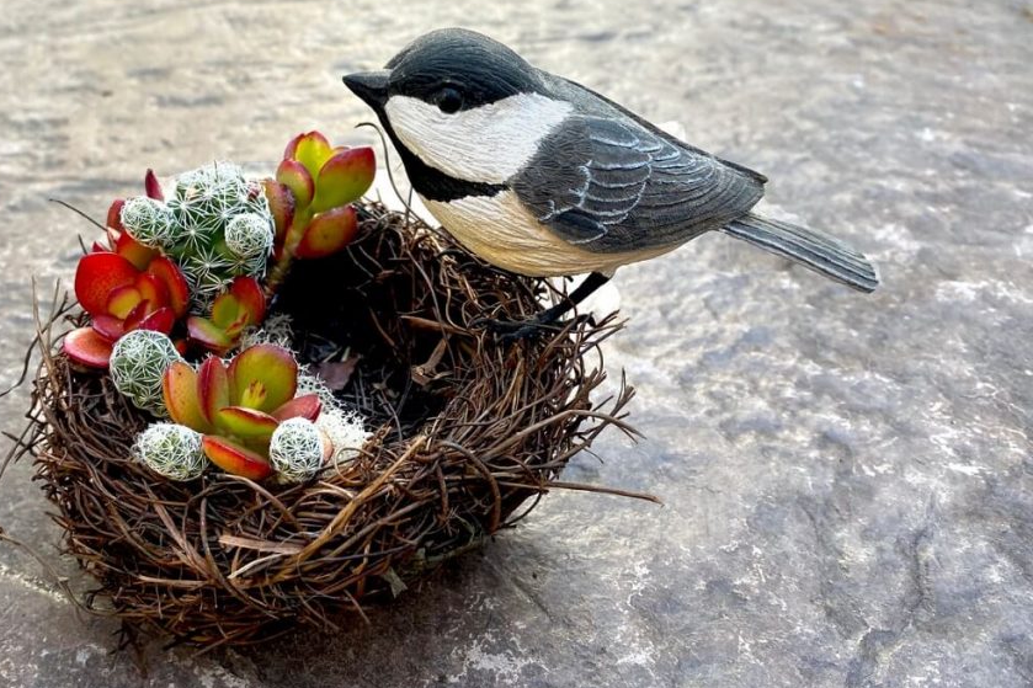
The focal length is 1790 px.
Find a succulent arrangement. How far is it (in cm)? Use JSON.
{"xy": [219, 313], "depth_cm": 38.6}
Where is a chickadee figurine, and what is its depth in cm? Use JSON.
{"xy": [564, 172], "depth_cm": 37.0}
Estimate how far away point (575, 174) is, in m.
0.371
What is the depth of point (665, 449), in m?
0.441
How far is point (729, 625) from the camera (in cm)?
39.2
